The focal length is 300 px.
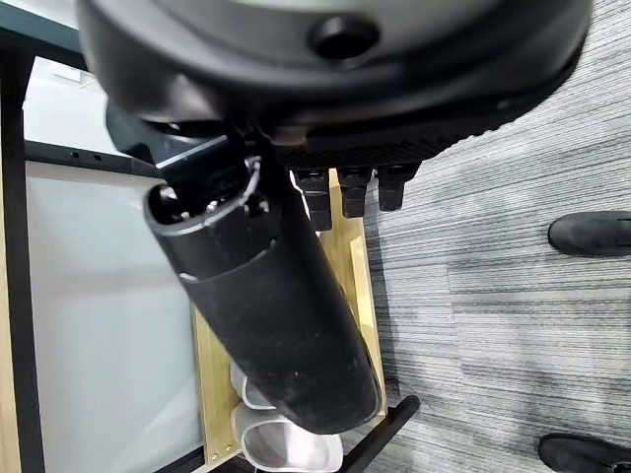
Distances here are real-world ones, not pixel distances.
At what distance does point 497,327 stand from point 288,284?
2.044 feet

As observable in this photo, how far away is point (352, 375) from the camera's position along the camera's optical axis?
0.09 metres

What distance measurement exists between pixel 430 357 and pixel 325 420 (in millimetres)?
622

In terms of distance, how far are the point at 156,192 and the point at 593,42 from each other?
705 millimetres

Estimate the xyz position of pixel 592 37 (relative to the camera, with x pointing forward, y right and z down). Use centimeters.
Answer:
(46.6, 45.1, -33.5)

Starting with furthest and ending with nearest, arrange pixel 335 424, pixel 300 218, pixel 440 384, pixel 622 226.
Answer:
pixel 440 384 > pixel 622 226 > pixel 335 424 > pixel 300 218

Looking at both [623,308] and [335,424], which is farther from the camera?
[623,308]

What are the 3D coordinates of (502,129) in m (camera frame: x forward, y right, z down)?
(0.550, 0.351, -0.214)

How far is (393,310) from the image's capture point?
2.274 feet

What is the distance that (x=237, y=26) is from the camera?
3.9cm

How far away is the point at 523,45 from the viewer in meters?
0.04

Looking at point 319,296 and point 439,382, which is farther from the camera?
point 439,382

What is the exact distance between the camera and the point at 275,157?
0.06 m

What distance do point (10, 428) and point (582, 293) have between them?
730 mm

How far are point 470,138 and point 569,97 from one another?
6.09 inches

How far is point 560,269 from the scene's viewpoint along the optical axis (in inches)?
19.70

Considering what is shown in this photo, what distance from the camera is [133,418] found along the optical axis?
0.51 meters

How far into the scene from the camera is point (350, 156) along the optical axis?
0.07m

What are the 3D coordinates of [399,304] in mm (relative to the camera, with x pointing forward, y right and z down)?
(682, 199, 135)

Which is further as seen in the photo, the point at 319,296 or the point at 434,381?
the point at 434,381

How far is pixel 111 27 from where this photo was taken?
0.129 feet

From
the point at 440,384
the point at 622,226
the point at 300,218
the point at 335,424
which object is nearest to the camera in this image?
the point at 300,218

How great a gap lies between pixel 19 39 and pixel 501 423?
863 millimetres
